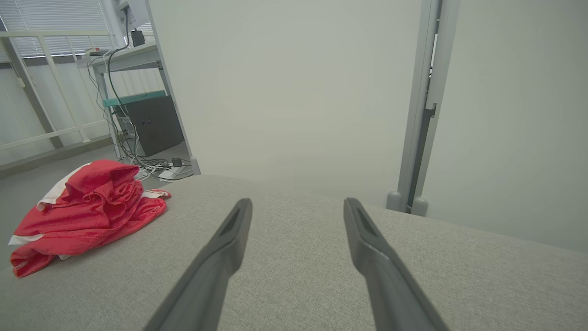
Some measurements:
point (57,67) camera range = 79.4 inches.
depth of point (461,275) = 10.3 inches.
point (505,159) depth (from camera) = 20.1 inches.
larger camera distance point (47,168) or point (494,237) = Point (47,168).
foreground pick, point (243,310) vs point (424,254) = Point (243,310).
